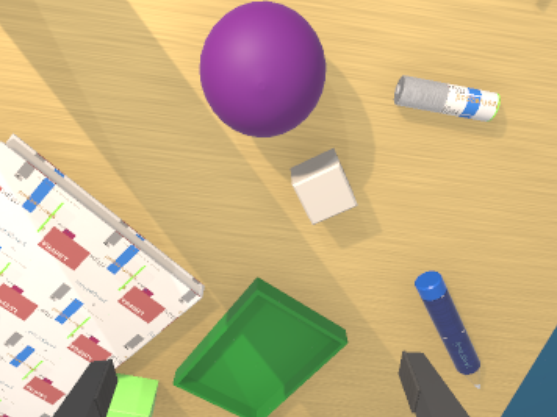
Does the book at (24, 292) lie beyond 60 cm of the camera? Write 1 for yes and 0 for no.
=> 0
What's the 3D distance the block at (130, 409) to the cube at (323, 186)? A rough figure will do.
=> 21 cm
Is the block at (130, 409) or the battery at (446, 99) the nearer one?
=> the battery
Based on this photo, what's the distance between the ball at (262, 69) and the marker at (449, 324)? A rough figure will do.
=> 21 cm
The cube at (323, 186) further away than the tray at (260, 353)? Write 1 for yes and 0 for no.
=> 0
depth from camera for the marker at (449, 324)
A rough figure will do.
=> 30 cm
